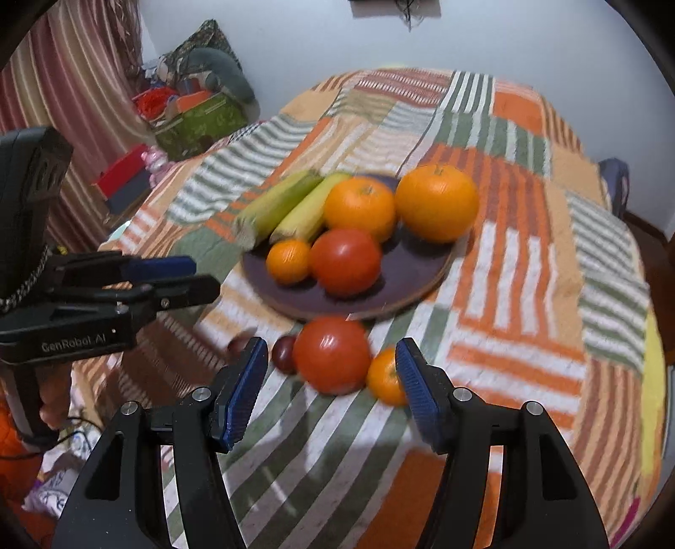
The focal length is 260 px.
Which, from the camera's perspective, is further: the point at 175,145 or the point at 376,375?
the point at 175,145

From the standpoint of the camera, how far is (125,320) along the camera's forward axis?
81 mm

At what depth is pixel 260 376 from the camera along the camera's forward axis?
10.2cm

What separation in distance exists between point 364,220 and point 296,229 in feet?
0.182

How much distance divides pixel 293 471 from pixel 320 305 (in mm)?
112

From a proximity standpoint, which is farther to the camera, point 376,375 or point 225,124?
point 225,124

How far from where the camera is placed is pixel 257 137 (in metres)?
0.389

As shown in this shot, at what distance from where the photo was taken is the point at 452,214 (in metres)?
0.164

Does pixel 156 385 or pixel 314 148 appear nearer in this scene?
pixel 156 385

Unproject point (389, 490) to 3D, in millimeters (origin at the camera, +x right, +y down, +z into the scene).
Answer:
(31, 111, 102)

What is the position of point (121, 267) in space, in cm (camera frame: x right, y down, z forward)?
(-14.2, -0.8, 13.7)

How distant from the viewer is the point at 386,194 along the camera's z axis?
200 mm

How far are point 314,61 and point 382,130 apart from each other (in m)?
1.134

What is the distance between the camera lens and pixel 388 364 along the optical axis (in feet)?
0.438

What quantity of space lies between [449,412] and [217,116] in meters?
1.661

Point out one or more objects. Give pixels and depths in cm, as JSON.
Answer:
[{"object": "loose tomato", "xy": [332, 355], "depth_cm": 13.5}, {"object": "dark plate", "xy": [405, 275], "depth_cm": 19.2}, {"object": "striped patchwork cloth", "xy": [527, 275], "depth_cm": 17.0}]

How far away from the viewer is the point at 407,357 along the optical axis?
0.099m

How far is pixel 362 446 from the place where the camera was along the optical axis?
0.123m
